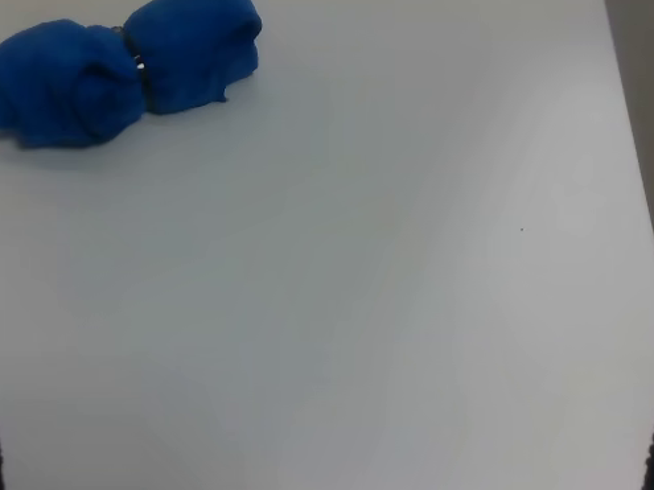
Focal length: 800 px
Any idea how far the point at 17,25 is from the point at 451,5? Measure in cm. ~29.3cm
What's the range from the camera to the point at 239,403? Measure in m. ~0.385m
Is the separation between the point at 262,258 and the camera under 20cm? nope
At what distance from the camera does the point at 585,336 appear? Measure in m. ~0.423m
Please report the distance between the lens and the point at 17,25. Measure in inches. ~20.5in
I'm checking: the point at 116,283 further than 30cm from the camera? yep
